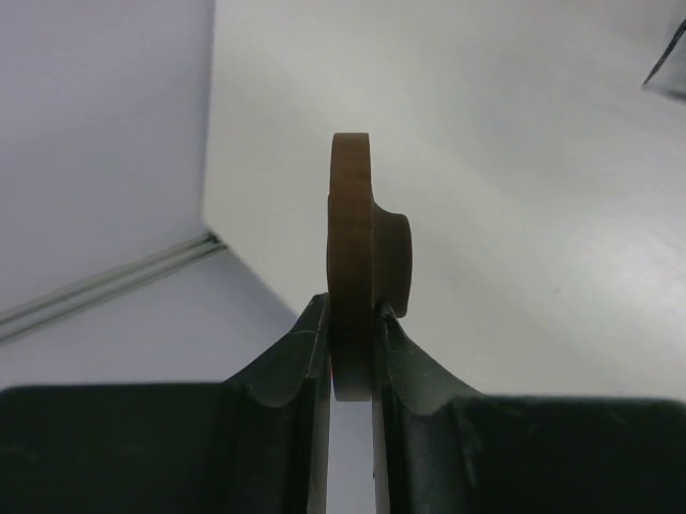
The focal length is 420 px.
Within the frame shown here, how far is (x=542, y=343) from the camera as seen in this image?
37.1 centimetres

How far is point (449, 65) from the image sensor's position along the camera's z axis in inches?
13.10

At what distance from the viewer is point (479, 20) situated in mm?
305

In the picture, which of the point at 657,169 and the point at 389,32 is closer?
the point at 657,169

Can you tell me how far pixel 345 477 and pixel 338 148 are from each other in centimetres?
53.3

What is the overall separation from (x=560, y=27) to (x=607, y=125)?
0.237 feet

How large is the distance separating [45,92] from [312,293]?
14.73 inches

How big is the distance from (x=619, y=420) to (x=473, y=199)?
348mm

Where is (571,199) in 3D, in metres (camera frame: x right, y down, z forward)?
(0.166, -0.043, 0.310)

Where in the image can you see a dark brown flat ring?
[354,246]

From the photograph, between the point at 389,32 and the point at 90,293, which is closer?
the point at 389,32

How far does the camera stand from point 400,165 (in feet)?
1.31

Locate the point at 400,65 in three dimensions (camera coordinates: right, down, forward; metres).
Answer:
(0.045, -0.166, 0.361)

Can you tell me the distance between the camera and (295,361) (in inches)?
3.52

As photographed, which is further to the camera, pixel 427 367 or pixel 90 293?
pixel 90 293

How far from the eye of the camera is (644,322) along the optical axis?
308 mm

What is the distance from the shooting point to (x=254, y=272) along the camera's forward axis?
663 mm

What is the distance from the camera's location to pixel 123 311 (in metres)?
0.63
